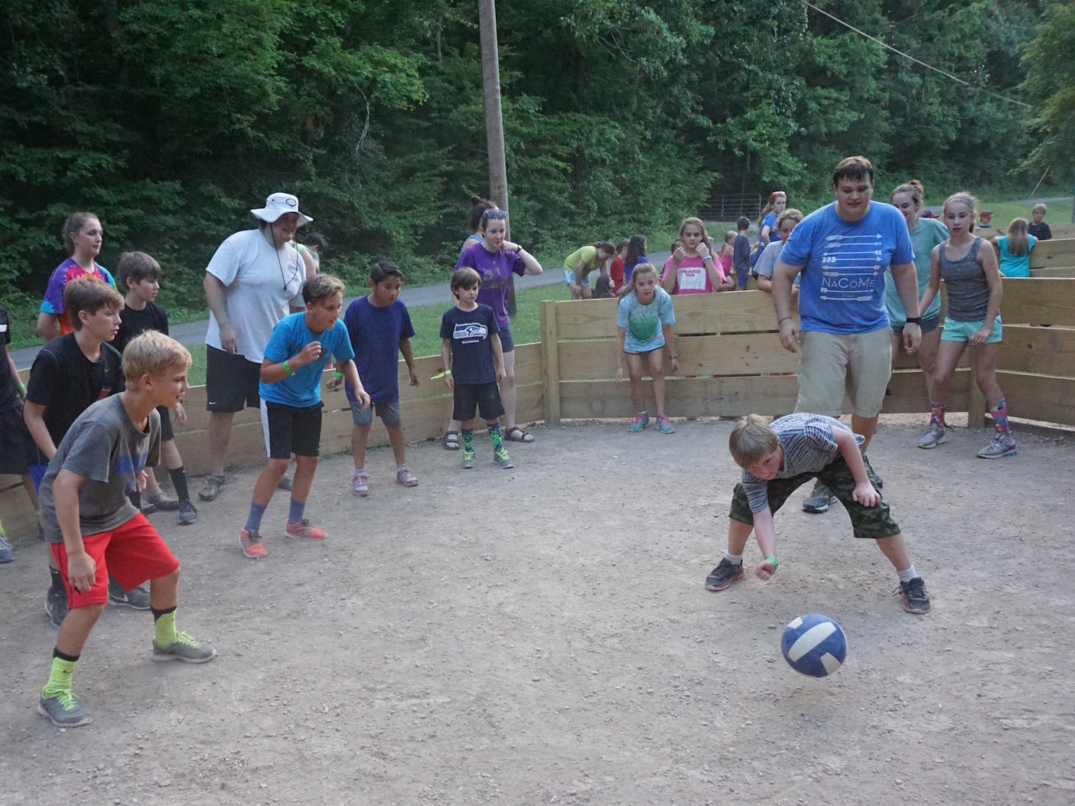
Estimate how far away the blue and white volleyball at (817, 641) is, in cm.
422.3
